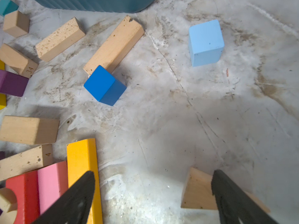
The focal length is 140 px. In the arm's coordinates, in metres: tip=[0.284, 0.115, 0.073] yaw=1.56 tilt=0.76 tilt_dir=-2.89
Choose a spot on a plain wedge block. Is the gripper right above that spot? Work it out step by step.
Plain wedge block: at (197, 190)
Going straight down, the gripper lands at: (168, 164)
Gap right in the image ≈ 0.028 m
Gap up in the image ≈ -0.014 m
Image right, in the arm's axes = (cos(yaw), sin(yaw)) = (cos(1.56), sin(1.56)) = (0.011, 1.000)
Image up, in the arm's axes = (-sin(yaw), cos(yaw)) = (-1.000, 0.011)
Move = gap right × image right + gap up × image up = 0.028 × (0.011, 1.000) + (-0.014) × (-1.000, 0.011) = (0.014, 0.028) m
Goal = tip + move = (0.284, 0.115) + (0.014, 0.028) = (0.298, 0.143) m
Distance to move = √(0.014² + 0.028²) = 0.031 m
Lined up (within 0.02 m)? 0.031 ≥ 0.02, so no
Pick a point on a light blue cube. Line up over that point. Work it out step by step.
Light blue cube: at (206, 43)
Going straight down, the gripper lands at: (168, 164)
Gap right in the image ≈ 0.045 m
Gap up in the image ≈ 0.107 m
Image right, in the arm's axes = (cos(yaw), sin(yaw)) = (cos(1.56), sin(1.56)) = (0.011, 1.000)
Image up, in the arm's axes = (-sin(yaw), cos(yaw)) = (-1.000, 0.011)
Move = gap right × image right + gap up × image up = 0.045 × (0.011, 1.000) + 0.107 × (-1.000, 0.011) = (-0.107, 0.046) m
Goal = tip + move = (0.284, 0.115) + (-0.107, 0.046) = (0.177, 0.161) m
Distance to move = √((-0.107)² + 0.046²) = 0.116 m
Lined up to begin with (within 0.02 m)? 0.116 ≥ 0.02, so no
